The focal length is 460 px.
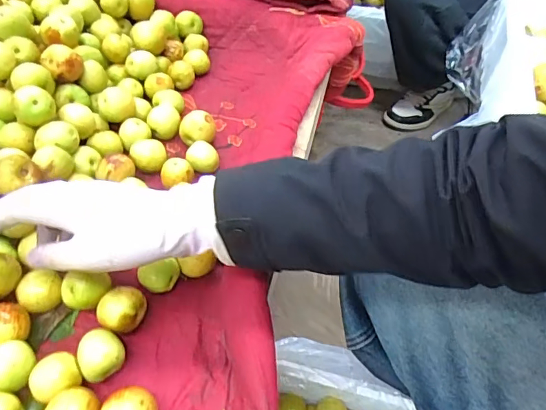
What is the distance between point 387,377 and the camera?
454mm

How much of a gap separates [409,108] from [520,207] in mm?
1033

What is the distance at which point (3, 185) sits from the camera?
1.305 ft

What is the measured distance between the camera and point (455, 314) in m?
0.365

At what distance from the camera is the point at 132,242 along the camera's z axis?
12.97 inches

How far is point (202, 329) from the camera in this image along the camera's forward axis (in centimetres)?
39.7

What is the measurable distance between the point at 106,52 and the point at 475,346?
53.8 centimetres

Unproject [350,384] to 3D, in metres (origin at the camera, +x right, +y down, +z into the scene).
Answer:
(0.082, 0.189, 0.485)

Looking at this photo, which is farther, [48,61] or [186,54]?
[186,54]

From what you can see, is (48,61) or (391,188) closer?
(391,188)

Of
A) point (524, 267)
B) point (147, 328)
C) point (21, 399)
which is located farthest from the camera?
point (147, 328)

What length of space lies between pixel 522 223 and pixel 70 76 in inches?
18.37

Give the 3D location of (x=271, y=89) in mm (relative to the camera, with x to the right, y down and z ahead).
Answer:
(-1, -157, 623)

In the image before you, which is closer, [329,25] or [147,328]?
[147,328]

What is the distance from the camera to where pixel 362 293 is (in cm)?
42.5

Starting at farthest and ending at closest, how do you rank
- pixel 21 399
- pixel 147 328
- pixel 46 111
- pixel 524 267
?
pixel 46 111
pixel 147 328
pixel 21 399
pixel 524 267

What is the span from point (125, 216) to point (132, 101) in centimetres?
24.2

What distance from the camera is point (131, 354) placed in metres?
0.384

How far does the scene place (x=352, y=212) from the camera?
0.306 metres

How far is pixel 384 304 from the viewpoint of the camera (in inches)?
15.66

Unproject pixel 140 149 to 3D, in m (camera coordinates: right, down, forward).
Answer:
(-0.143, -0.060, 0.497)

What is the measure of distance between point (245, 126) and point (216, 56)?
0.155 m

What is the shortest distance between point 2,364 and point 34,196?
0.408ft
